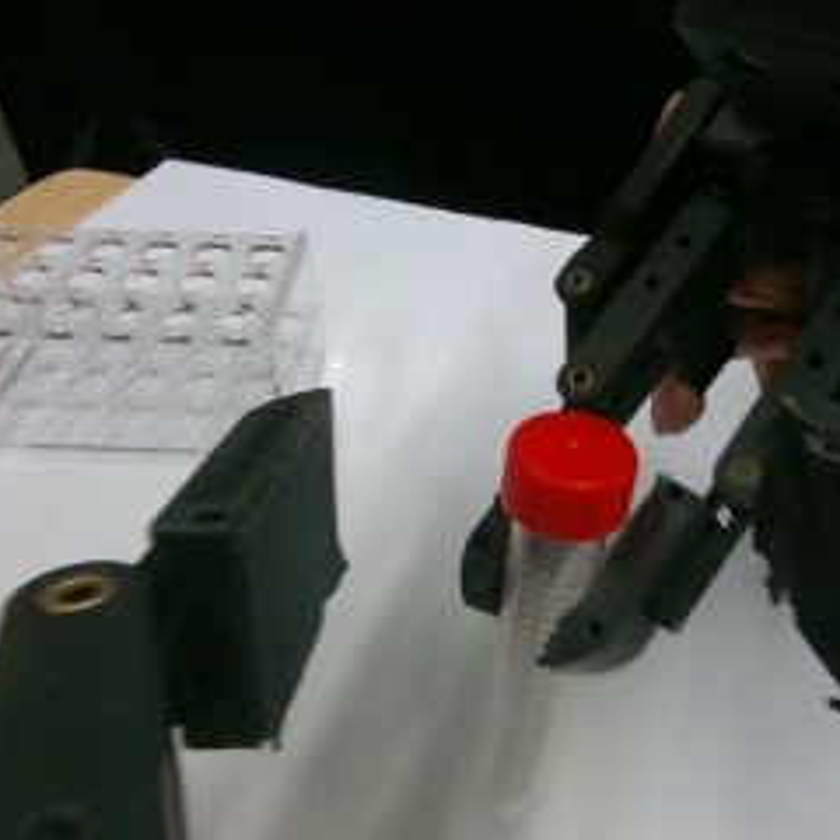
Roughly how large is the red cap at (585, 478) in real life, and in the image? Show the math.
Actual span ≈ 2.0 cm
Endpoints: (505, 465), (633, 486)
Span in the image = √((633 − 505)² + (486 − 465)²) = 130 px
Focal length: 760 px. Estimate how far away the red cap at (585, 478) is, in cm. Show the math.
Depth = focal length × actual span / span in the image = 760 × 2.0 / 130 = 11.7 cm
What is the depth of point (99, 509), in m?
0.320
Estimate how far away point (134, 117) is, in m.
1.384
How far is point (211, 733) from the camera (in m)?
0.081
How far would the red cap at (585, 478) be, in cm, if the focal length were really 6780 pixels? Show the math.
Depth = focal length × actual span / span in the image = 6780 × 2.0 / 130 = 104.3 cm
